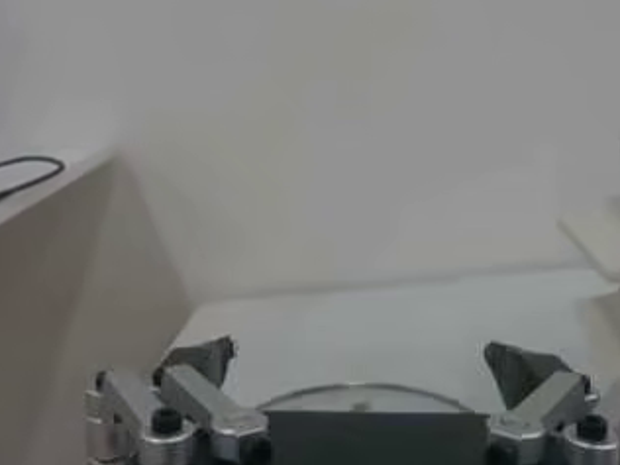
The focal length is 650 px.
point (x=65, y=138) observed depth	30.3 in
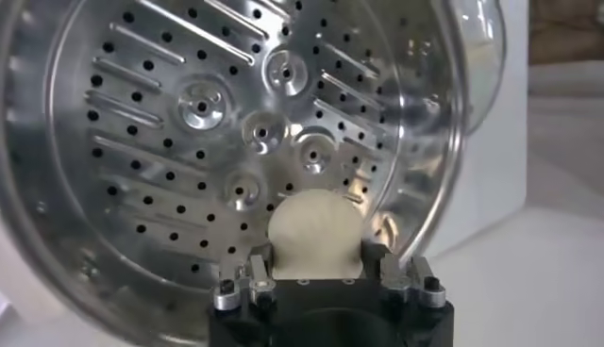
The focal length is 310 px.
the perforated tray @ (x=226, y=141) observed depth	9.7 in
